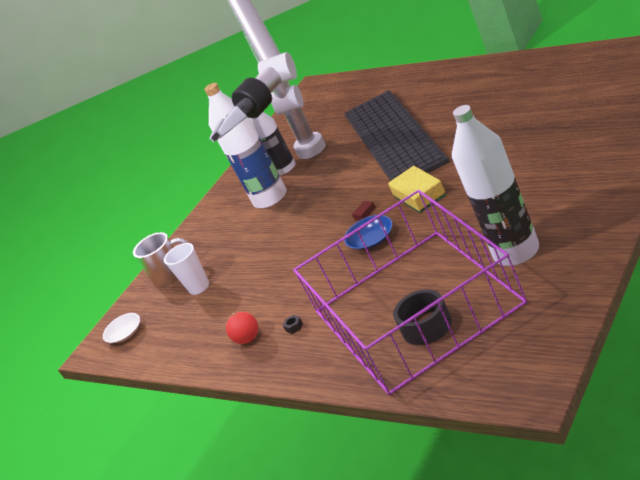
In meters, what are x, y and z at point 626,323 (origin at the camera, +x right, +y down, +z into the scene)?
(0.766, 0.209, 2.515)

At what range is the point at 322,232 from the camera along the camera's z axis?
85.30 inches

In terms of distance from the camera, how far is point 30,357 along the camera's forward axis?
356.4 centimetres

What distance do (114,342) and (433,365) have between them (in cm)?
76.2

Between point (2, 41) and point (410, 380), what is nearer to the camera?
point (410, 380)

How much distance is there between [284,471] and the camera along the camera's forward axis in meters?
2.597

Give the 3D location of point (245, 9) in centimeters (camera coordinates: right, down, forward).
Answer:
(-15.7, -48.5, 211.9)

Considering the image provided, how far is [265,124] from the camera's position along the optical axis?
2379mm

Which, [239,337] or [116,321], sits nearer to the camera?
[239,337]

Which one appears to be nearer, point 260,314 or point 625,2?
point 260,314

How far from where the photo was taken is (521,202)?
177.0 cm

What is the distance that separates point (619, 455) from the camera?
2212mm

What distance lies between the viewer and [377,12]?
4750 millimetres

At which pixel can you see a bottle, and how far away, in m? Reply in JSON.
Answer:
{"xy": [274, 143], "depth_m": 2.402}

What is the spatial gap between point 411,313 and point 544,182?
1.343ft

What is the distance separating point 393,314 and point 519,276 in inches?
9.26

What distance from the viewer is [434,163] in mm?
2174

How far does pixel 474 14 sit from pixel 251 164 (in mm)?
1820
